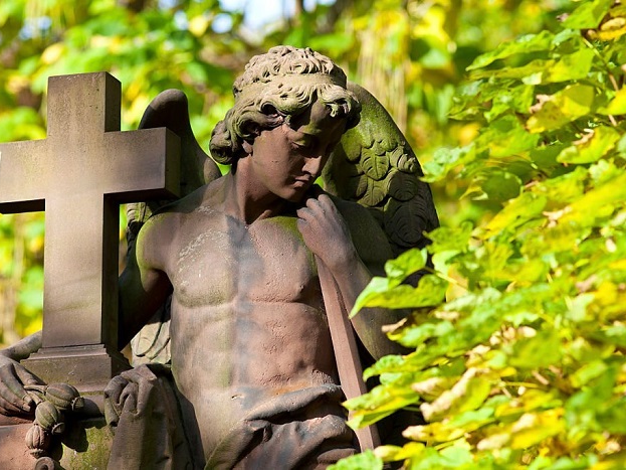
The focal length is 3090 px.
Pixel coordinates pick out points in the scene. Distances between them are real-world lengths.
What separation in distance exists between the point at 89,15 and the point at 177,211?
13.9 metres

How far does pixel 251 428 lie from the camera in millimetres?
8492

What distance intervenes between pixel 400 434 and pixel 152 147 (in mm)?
1168

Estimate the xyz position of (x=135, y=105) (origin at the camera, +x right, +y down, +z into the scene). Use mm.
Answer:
(-1185, -864, 20590)

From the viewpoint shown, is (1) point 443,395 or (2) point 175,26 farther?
(2) point 175,26

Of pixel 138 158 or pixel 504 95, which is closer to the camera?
pixel 504 95

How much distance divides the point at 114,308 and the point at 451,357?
2.81 meters

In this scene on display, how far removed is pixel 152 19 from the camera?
68.3 ft

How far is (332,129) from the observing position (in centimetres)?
886

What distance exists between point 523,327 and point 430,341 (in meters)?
0.60

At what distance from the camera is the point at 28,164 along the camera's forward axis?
383 inches

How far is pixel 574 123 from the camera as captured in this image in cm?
754

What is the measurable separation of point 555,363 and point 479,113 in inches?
56.5

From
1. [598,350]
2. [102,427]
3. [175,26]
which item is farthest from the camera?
[175,26]

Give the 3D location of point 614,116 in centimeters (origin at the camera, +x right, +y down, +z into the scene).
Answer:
(72, -28, 742)

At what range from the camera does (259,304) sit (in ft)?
29.3

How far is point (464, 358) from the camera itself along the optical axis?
22.6ft

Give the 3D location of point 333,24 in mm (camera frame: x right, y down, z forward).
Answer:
(143, -1493, 21969)

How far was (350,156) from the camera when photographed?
10.0 meters

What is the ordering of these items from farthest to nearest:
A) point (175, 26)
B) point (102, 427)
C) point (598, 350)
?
1. point (175, 26)
2. point (102, 427)
3. point (598, 350)

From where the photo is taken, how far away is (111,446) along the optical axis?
28.5 ft

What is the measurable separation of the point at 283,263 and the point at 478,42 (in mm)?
16762

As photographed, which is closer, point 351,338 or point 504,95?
point 504,95
